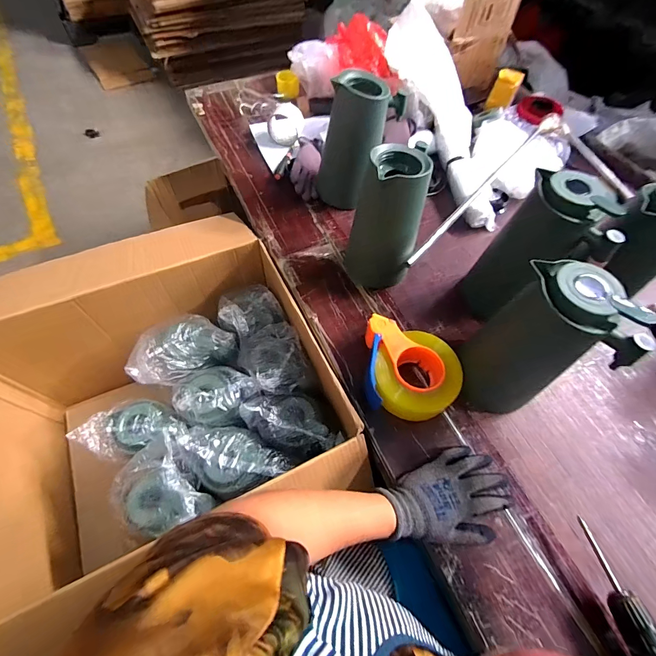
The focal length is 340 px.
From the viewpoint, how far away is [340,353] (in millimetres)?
615

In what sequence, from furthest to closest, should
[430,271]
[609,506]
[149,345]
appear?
[430,271] > [149,345] > [609,506]

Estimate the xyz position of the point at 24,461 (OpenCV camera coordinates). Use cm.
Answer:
(-59.6, 26.2, 67.6)

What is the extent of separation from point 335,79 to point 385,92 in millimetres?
96

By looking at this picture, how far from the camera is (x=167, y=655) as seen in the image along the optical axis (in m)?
0.134

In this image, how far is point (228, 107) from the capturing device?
100.3 centimetres

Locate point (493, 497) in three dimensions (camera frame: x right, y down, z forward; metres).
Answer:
(0.228, 0.235, 0.475)

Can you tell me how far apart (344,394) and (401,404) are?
0.091 m

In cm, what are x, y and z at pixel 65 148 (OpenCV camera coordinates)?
(-146.9, -100.2, 192.5)

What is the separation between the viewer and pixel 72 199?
67.09 inches

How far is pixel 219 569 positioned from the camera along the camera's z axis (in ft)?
0.588

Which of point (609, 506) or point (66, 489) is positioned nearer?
point (609, 506)

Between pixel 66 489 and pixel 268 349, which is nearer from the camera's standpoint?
pixel 268 349

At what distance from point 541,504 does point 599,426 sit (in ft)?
0.565

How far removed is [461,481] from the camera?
47.8 centimetres

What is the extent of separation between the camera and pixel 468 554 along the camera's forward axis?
463 millimetres

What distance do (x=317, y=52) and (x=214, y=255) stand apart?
0.704m

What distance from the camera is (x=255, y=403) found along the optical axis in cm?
62.4

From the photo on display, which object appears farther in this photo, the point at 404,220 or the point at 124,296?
the point at 124,296

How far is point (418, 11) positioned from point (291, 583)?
3.666 feet

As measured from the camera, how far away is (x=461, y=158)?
83.2cm

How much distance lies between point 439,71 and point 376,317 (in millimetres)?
743

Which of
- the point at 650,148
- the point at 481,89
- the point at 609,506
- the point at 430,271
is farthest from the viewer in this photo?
the point at 650,148
